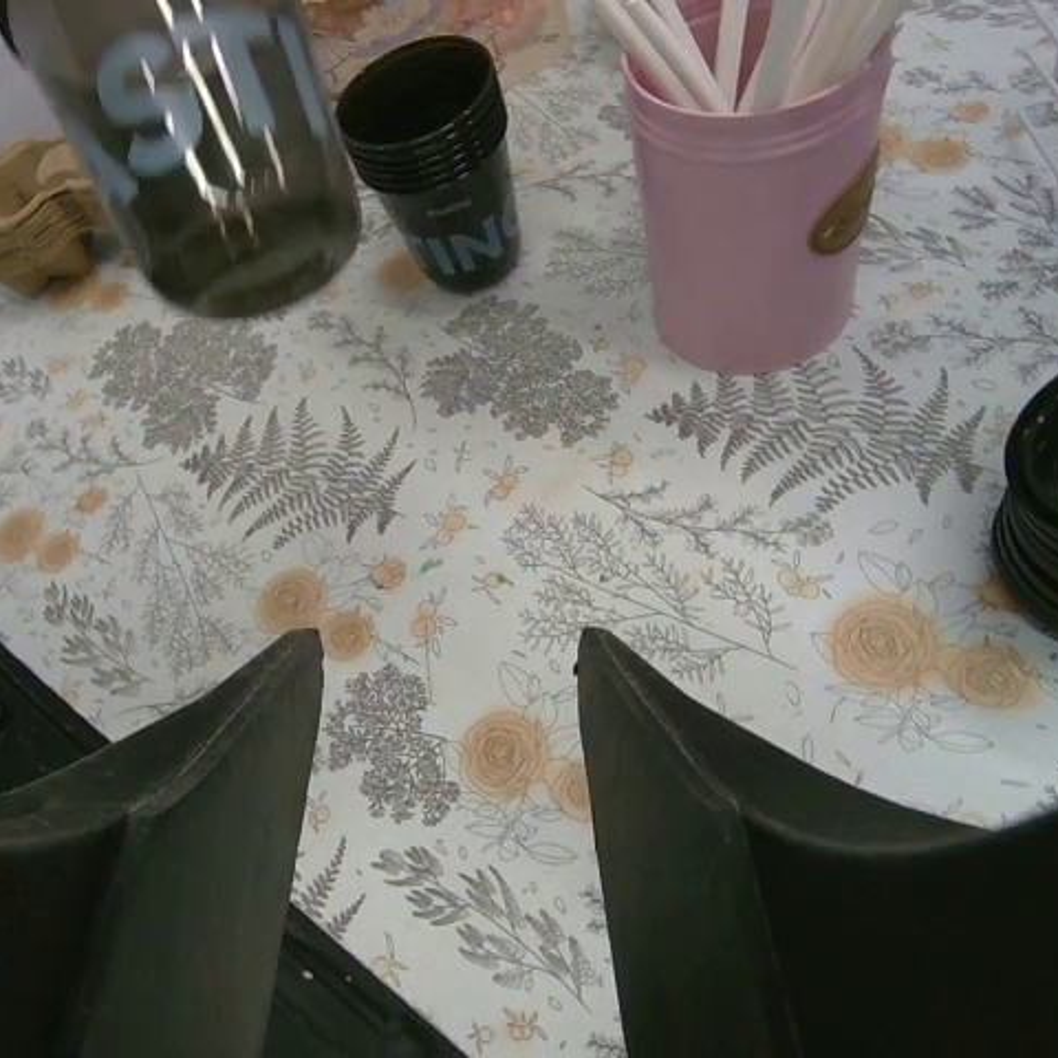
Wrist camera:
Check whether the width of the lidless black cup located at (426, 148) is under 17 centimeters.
yes
